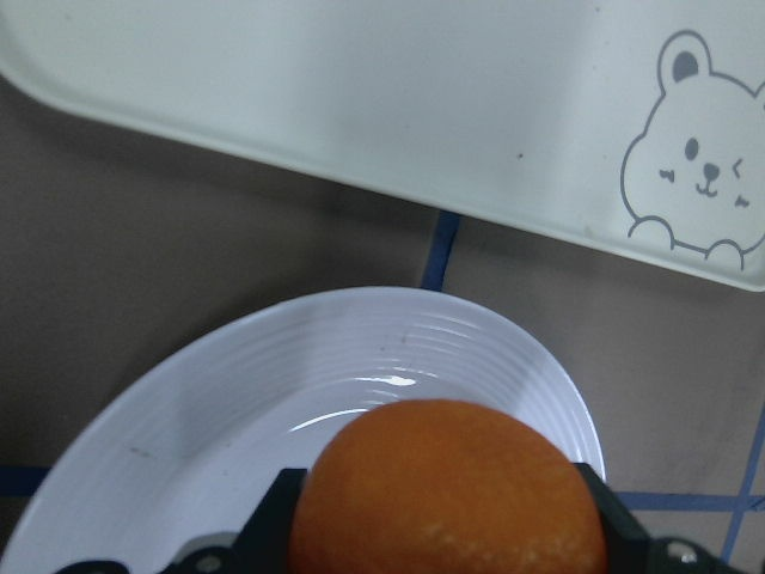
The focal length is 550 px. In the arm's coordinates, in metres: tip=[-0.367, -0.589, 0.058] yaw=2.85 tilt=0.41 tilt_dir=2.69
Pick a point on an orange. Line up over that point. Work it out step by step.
Orange: pixel (447, 490)
Going straight down, the gripper lands at: (364, 421)
Offset right in the image ≈ -0.007 m (as if seen from straight overhead; perspective puts the point's pixel right of the landing spot)
Offset up in the image ≈ 0.014 m (as if seen from straight overhead; perspective puts the point's pixel below the landing spot)
Image right, in the arm's axes = (cos(yaw), sin(yaw)) = (cos(2.85), sin(2.85)) = (-0.958, 0.287)
Image up, in the arm's axes = (-sin(yaw), cos(yaw)) = (-0.287, -0.958)
Move = offset right * image right + offset up * image up = -0.007 * (-0.958, 0.287) + 0.014 * (-0.287, -0.958) = (0.003, -0.015) m
New position = tip + move = (-0.367, -0.589) + (0.003, -0.015) = (-0.364, -0.604) m
Distance to move = sqrt(0.003^2 + (-0.015)^2) = 0.015 m
Lined up to begin with (within 0.02 m)? 0.015 < 0.02, so yes
